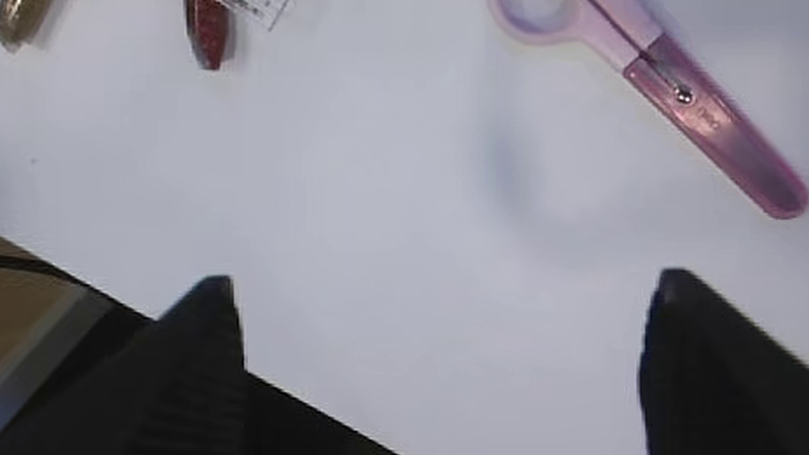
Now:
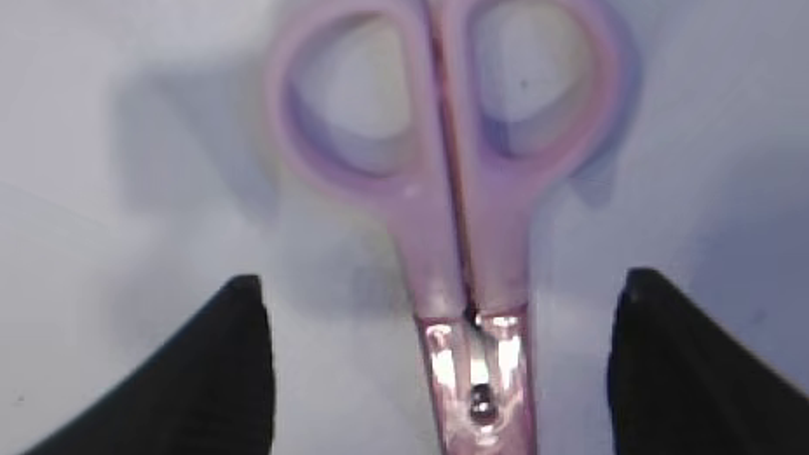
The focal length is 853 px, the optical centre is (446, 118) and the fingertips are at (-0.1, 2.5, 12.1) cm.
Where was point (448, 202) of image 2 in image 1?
[599, 6]
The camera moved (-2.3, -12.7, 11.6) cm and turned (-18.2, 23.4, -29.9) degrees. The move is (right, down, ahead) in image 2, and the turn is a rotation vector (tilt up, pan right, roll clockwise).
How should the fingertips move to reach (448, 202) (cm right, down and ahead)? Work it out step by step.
In image 1: (599, 6)
Lens distortion: small
Without the rotation = (599, 6) rotated by (18.2, -23.4, 29.9) degrees = (372, -273)
Disparity in y = -273 − 202 = -475 px
Pixels from centre = -273 − 118 = -391 px
Depth = (focal length × move down − pixels from centre × move ahead) / disparity = (853 × (-12.7) − (-391) × 11.6) / (-475) = (-10833.1 − (-4535.6)) / (-475) = -6297.5 / (-475) = 13.3 cm
Right of the camera = (x − centre x) × depth / focal length = (448 − 446) × 13.3 / 853 = 0.0 cm
Down from the camera = (y − centre y) × depth / focal length = (202 − 118) × 13.3 / 853 = 1.3 cm
From the fingertips = (right, down, depth) − fingertips = (0.0, 1.3, 13.3) − (-0.1, 2.5, 12.1) = (0.1, -1.2, 1.2) cm
Between the fingers? maybe
